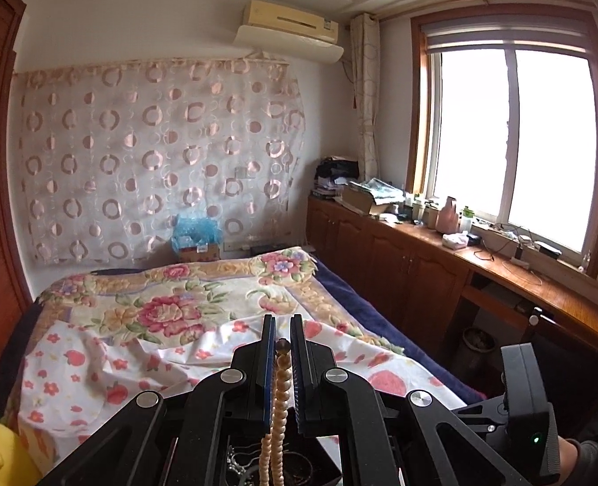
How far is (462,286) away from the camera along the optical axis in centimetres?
121.0

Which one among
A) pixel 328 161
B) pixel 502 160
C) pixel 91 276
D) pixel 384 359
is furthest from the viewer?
pixel 328 161

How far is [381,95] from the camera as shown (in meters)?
1.971

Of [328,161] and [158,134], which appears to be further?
[328,161]

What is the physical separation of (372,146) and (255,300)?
160.2cm

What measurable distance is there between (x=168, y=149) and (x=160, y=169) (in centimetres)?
15.7

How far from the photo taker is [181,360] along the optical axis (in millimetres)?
746

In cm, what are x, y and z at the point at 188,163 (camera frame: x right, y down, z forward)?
(-79.8, -58.9, 181.8)

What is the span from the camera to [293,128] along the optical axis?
2.091m

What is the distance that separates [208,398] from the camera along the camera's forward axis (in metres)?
0.061

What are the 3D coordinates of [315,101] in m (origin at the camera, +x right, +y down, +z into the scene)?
(0.155, -1.216, 2.118)

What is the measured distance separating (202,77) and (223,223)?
1162mm

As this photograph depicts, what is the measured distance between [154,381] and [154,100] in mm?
1765

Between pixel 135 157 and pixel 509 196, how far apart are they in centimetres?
248.9

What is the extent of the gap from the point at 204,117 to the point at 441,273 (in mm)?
1853

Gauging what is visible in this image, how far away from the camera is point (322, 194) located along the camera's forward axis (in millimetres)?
2303

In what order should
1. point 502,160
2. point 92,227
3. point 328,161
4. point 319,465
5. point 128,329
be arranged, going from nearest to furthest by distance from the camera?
point 319,465
point 128,329
point 502,160
point 92,227
point 328,161

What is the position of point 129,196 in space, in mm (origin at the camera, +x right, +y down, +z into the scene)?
(-1199, -347, 1649)

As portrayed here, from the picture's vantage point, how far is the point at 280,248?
2.304 meters

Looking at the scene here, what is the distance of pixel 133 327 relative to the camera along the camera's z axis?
866mm

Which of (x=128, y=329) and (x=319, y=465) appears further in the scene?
(x=128, y=329)

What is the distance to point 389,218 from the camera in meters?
1.750
